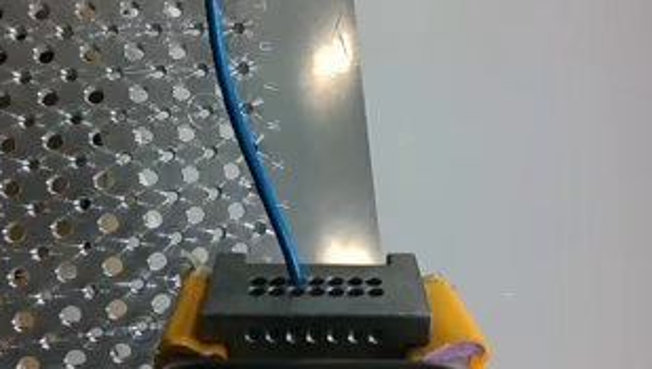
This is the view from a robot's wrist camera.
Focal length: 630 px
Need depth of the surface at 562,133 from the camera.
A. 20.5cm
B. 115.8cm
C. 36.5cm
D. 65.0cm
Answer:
C.
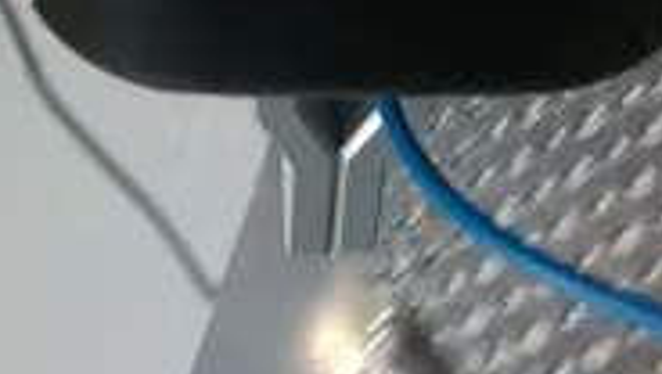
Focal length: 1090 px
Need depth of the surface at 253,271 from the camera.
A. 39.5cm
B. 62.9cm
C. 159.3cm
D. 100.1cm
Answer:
A.
